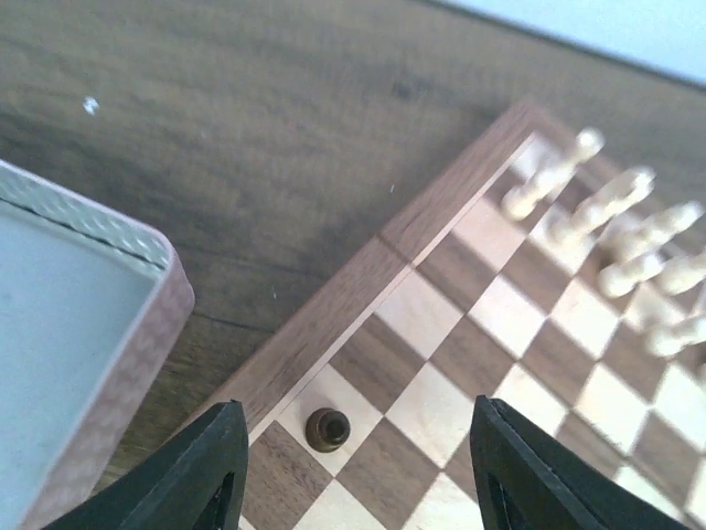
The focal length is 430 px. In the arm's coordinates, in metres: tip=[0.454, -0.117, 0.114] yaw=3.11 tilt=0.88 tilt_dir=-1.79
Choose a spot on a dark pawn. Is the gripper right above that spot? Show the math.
Dark pawn: pixel (327, 425)
Spot straight below the gripper: (325, 438)
Error right in the image ≈ 0.000 m
Error up in the image ≈ 0.004 m
Image right, in the arm's axes = (cos(yaw), sin(yaw)) = (cos(3.11), sin(3.11)) = (-1.000, 0.032)
Image up, in the arm's axes = (-sin(yaw), cos(yaw)) = (-0.032, -1.000)
Move = error right · image right + error up · image up = 0.000 · (-1.000, 0.032) + 0.004 · (-0.032, -1.000) = (0.000, -0.004) m
New position = tip + move = (0.454, -0.117) + (0.000, -0.004) = (0.454, -0.121) m
Length of the move = √(0.000² + (-0.004)²) = 0.004 m
Lined up (within 0.02 m)? 0.004 < 0.02, so yes
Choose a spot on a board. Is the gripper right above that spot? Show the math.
Board: pixel (461, 304)
Spot straight below the gripper: (325, 438)
Error right in the image ≈ 0.064 m
Error up in the image ≈ 0.059 m
Image right, in the arm's axes = (cos(yaw), sin(yaw)) = (cos(3.11), sin(3.11)) = (-1.000, 0.032)
Image up, in the arm's axes = (-sin(yaw), cos(yaw)) = (-0.032, -1.000)
Move = error right · image right + error up · image up = 0.064 · (-1.000, 0.032) + 0.059 · (-0.032, -1.000) = (-0.066, -0.057) m
New position = tip + move = (0.454, -0.117) + (-0.066, -0.057) = (0.388, -0.174) m
Length of the move = √((-0.066)² + (-0.057)²) = 0.087 m
Lined up (within 0.02 m)? 0.087 ≥ 0.02, so no
